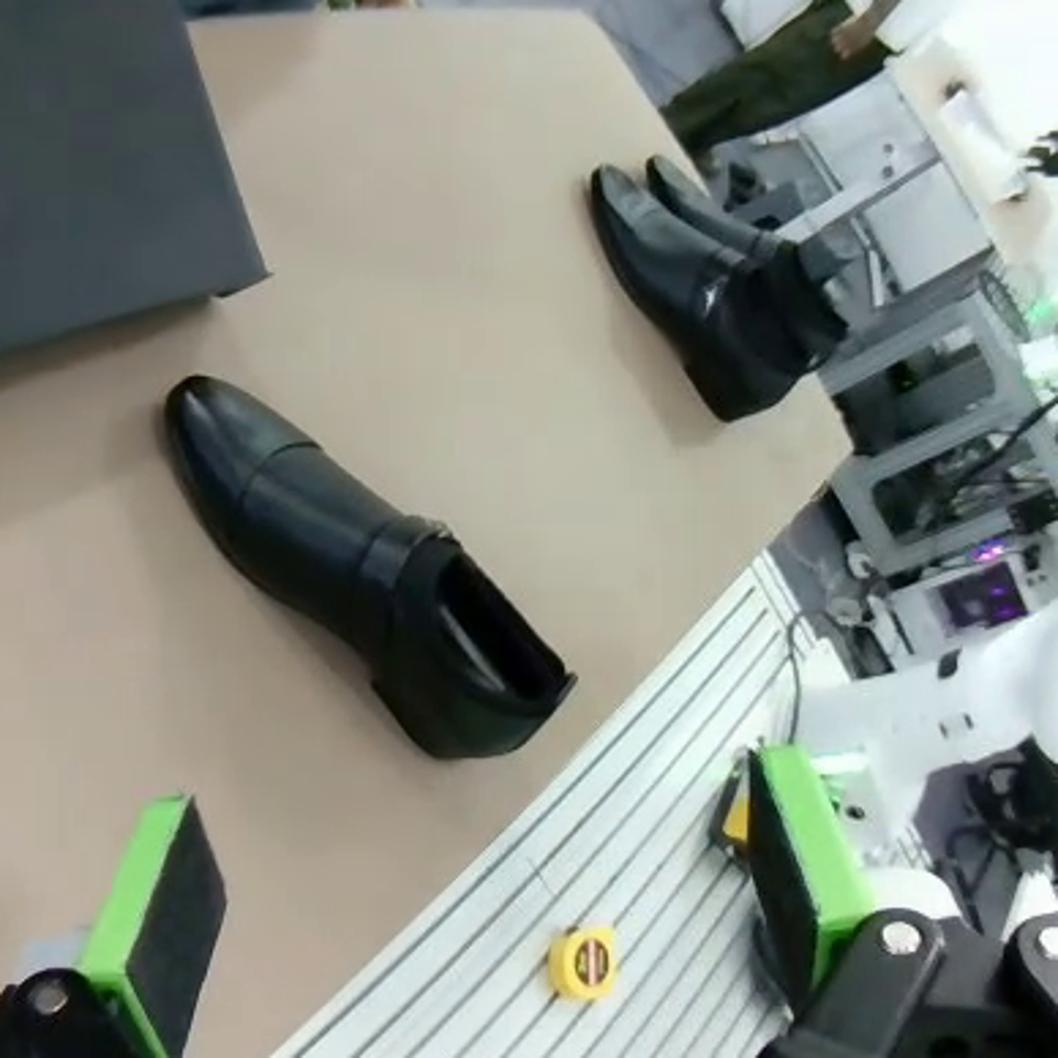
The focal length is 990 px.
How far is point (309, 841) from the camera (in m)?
0.508
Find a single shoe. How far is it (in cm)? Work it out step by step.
Location: (366, 563)
Endpoints: (174, 386), (532, 734)
Apparent size = √((532 - 174)² + (734 - 386)²) = 499 px
Actual size ≈ 27.0 cm
Distance from the camera = focal length · actual size / apparent size = 990 · 27.0 / 499 = 53.6 cm
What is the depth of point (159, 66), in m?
0.498
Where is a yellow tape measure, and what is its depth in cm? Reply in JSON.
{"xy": [584, 961], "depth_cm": 73.7}
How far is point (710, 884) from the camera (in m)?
0.885
